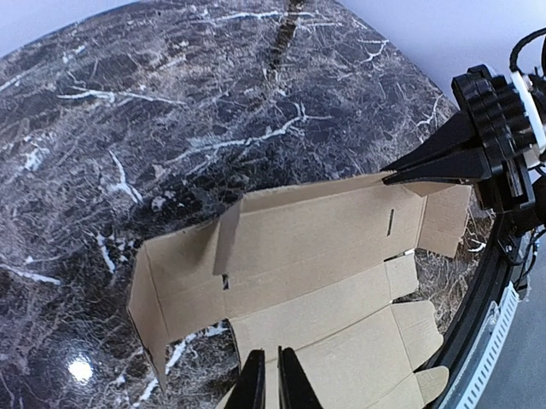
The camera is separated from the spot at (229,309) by 0.219 m.
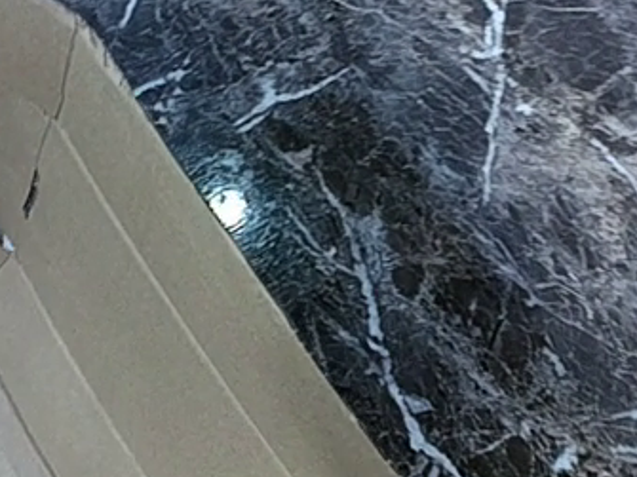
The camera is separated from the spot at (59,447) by 0.283 m.
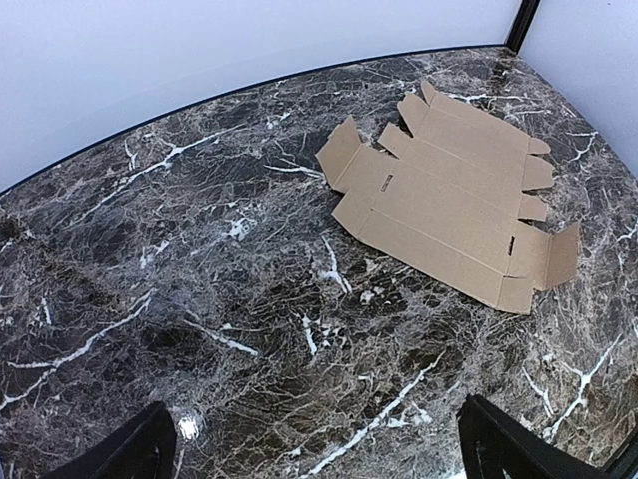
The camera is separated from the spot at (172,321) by 0.326 m.
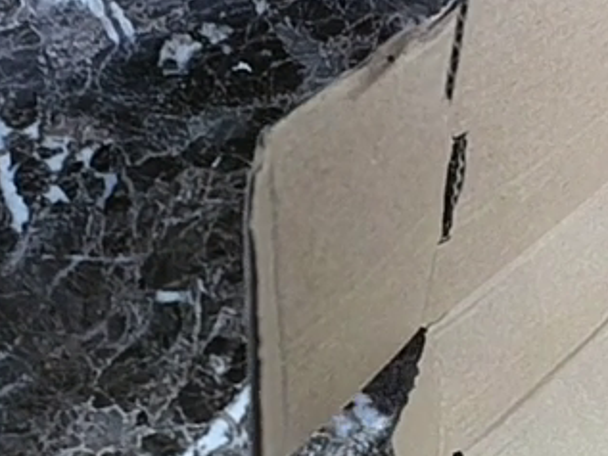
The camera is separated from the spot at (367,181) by 0.107 m.
